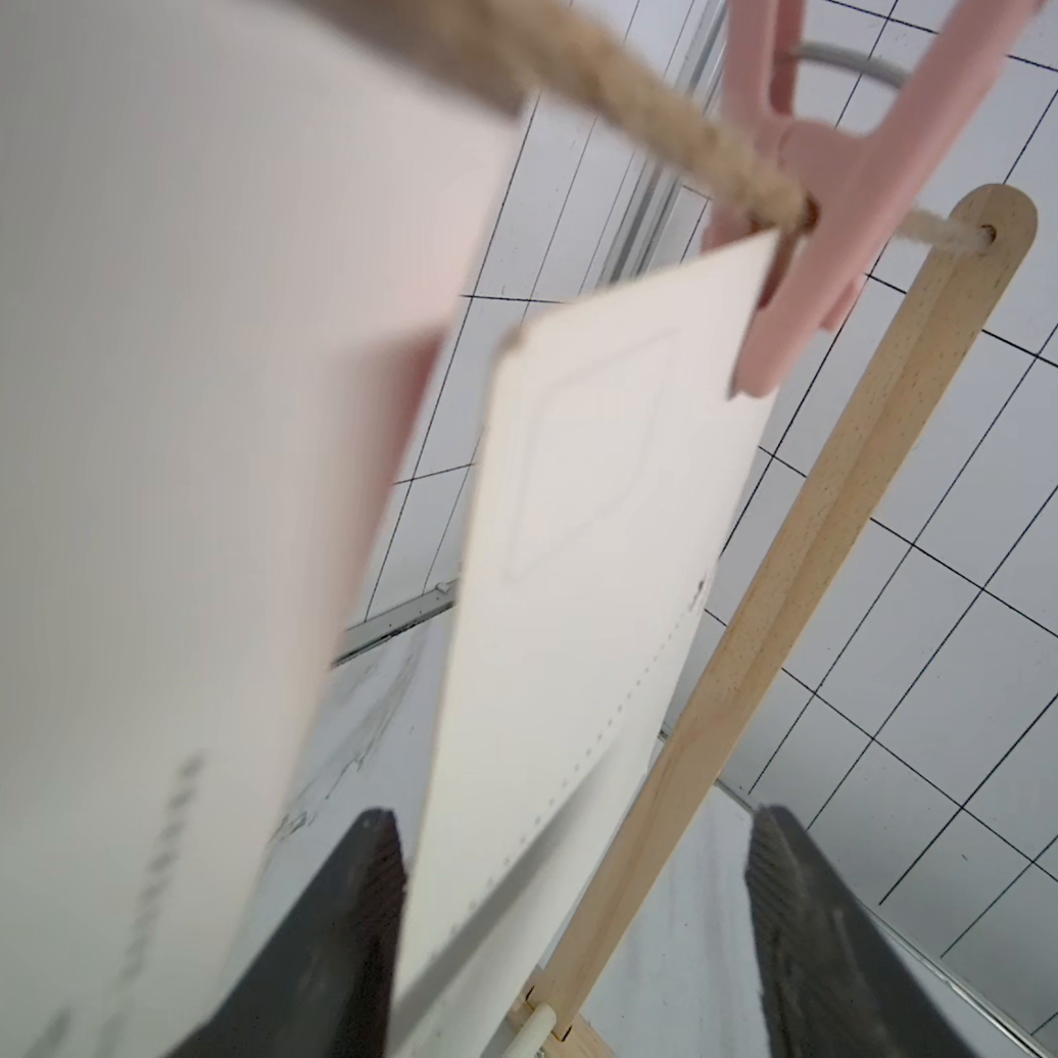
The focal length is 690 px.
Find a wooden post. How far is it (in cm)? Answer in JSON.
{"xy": [959, 285], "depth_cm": 23.0}
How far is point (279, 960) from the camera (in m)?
0.07
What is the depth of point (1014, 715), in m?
0.54
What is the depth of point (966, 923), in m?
0.58
